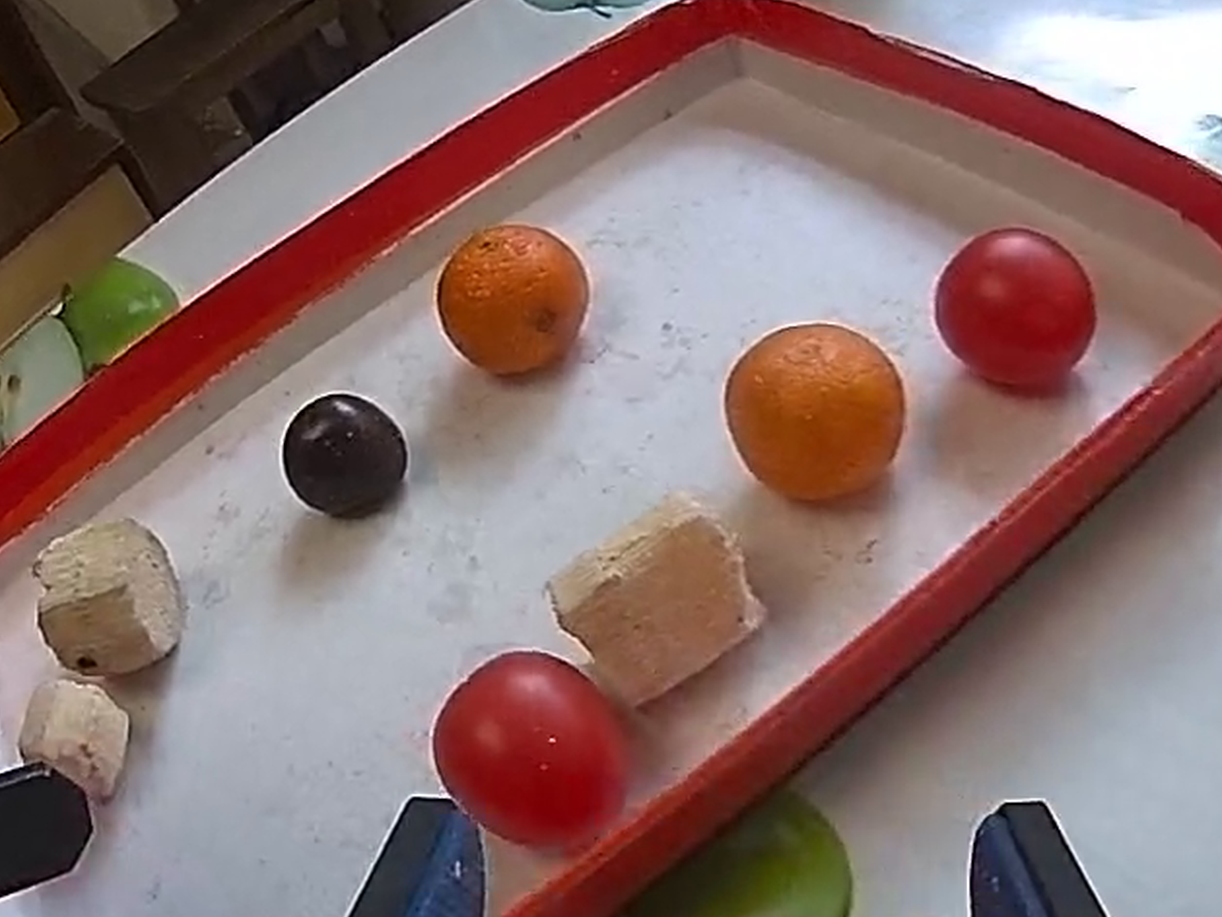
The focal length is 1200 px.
If the goal is to get the red tomato at (1017,309) farther from the photo's vertical midline, should I tap its left or right side?
Left.

Which piece, right or left, would the red tomato at (1017,309) land in if the picture were sliced top to bottom at a point between the red tomato at (1017,309) and the orange at (811,405)?
Right.

In the picture, is moving to the orange at (811,405) from the centre a move away from or towards the right edge?
Towards.

